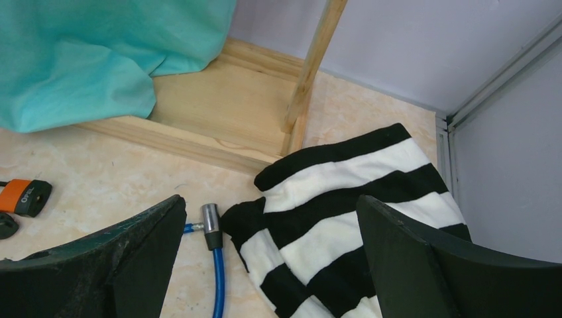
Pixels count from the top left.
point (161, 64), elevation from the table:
1.6 cm
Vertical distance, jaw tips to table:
26.8 cm
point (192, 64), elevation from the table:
2.0 cm
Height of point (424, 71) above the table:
6.5 cm
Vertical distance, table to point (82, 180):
0.0 cm
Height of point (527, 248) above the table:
7.8 cm
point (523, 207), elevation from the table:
8.7 cm
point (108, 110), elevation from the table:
6.2 cm
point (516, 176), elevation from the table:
8.8 cm
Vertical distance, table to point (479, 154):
2.5 cm
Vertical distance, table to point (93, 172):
0.0 cm
